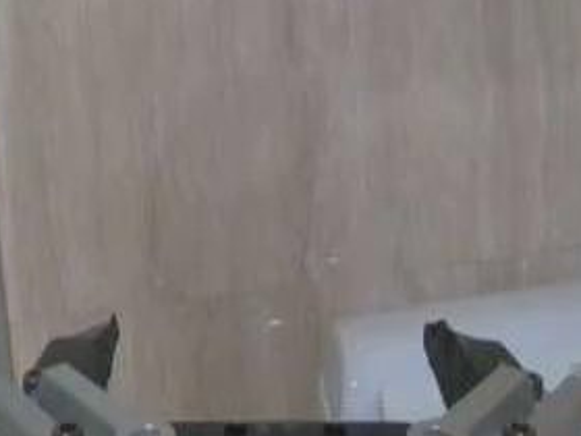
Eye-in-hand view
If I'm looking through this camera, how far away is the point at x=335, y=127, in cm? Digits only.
79.4
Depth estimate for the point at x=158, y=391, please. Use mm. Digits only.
811
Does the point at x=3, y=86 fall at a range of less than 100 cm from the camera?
yes
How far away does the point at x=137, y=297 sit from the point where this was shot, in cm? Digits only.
79.7
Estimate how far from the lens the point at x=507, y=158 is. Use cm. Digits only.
82.2
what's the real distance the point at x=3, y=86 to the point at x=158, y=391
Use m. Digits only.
0.324
